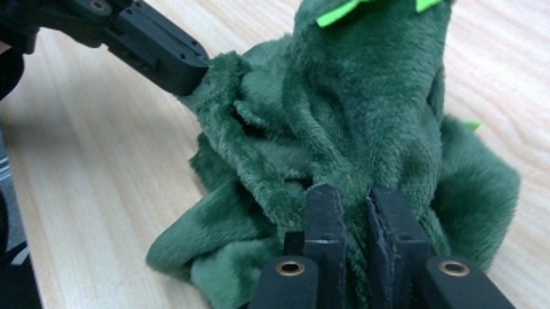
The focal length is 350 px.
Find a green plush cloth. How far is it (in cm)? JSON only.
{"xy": [316, 108], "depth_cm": 12.7}
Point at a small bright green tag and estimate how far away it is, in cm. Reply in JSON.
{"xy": [335, 15], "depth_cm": 11.7}
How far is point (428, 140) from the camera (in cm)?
11.0
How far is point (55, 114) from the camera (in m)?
0.251
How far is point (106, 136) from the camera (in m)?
0.232
